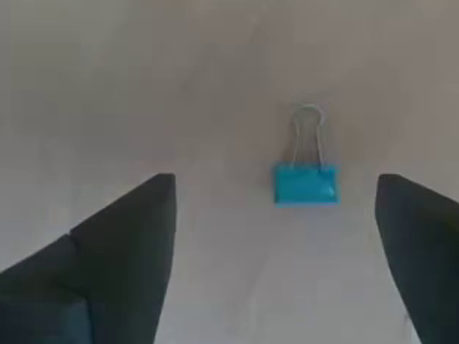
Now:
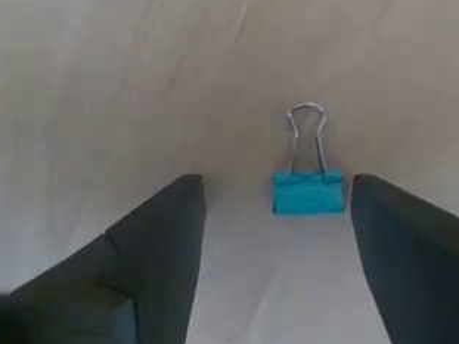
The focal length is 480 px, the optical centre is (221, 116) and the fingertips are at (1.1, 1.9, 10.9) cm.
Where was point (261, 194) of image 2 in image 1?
[263, 184]
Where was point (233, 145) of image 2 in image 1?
[238, 141]
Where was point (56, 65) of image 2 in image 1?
[82, 66]
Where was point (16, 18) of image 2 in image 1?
[48, 22]
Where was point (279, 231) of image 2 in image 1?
[279, 217]
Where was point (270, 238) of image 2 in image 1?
[271, 223]
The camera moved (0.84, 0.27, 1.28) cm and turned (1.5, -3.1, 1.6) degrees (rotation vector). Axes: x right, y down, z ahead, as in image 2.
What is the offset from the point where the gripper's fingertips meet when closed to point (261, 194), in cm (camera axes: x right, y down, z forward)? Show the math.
Same point in image 1: (263, 184)
Lens distortion: small
With the camera's turn undone = (263, 184) rotated by (-1.5, 3.1, -1.6) degrees = (292, 196)
Shift in x = 292 - 261 = 31 px
Pixels from centre = 292 - 221 = 71 px
Depth = (focal length * move right - pixels from centre * move ahead) / shift = (480 * 0.84 - 71 * 1.28) / 31 = (403.2 - 90.88) / 31 = 312.32 / 31 = 10.1 cm
Right of the camera = (x - centre x) * depth / focal length = (261 - 221) * 10.1 / 480 = 0.8 cm
Down from the camera = (y - centre y) * depth / focal length = (194 - 116) * 10.1 / 480 = 1.6 cm
Offset = (right, down, depth) - fingertips = (0.8, 1.6, 10.1) - (1.1, 1.9, 10.9) = (-0.3, -0.3, -0.8) cm
Between the fingers? yes
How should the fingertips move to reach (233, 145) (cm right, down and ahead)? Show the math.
Same point in image 1: (238, 141)
Lens distortion: small
With the camera's turn undone = (238, 141) rotated by (-1.5, 3.1, -1.6) degrees = (265, 153)
Shift in x = 265 - 233 = 32 px
Pixels from centre = 265 - 221 = 44 px
Depth = (focal length * move right - pixels from centre * move ahead) / shift = (480 * 0.84 - 44 * 1.28) / 32 = (403.2 - 56.32) / 32 = 346.88 / 32 = 10.8 cm
Right of the camera = (x - centre x) * depth / focal length = (233 - 221) * 10.8 / 480 = 0.3 cm
Down from the camera = (y - centre y) * depth / focal length = (145 - 116) * 10.8 / 480 = 0.7 cm
Offset = (right, down, depth) - fingertips = (0.3, 0.7, 10.8) - (1.1, 1.9, 10.9) = (-0.8, -1.2, -0.1) cm
Between the fingers? maybe
